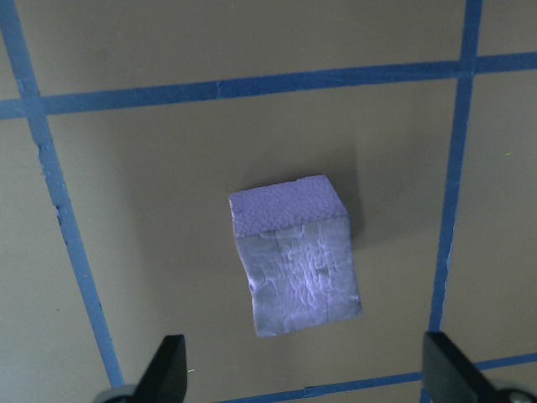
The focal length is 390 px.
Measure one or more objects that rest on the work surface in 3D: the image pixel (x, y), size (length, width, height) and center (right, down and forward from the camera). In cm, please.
purple block: [293, 242], [6.3, 5.6, 5.9], [1.3, 2.6, 22.1] cm

